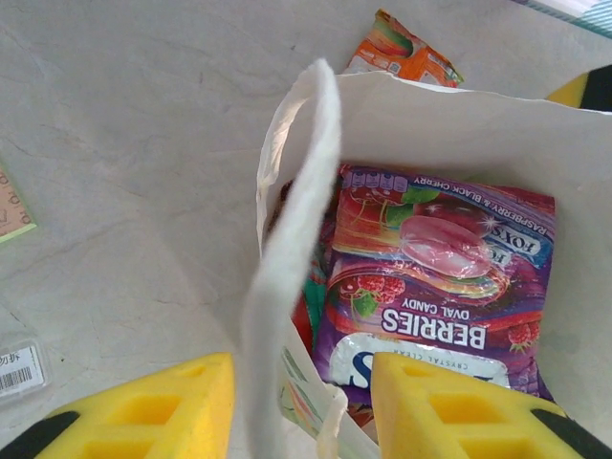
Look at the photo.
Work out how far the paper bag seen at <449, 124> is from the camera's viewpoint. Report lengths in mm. 187 millimetres
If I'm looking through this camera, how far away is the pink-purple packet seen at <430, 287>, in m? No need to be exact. 0.20 metres
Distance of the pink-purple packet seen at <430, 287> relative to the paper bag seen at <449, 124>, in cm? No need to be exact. 8 centimetres
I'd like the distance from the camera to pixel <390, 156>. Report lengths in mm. 226 millimetres
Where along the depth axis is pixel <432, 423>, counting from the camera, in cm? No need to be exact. 6 centimetres
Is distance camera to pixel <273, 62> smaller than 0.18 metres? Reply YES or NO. NO
